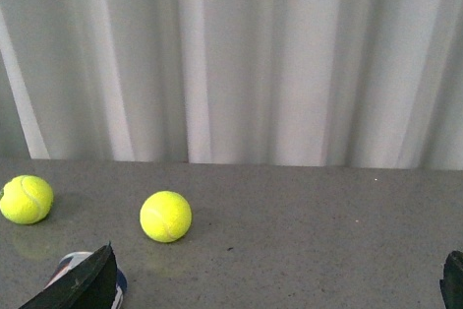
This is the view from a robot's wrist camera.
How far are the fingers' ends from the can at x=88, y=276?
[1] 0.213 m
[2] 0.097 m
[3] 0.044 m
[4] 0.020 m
[3]
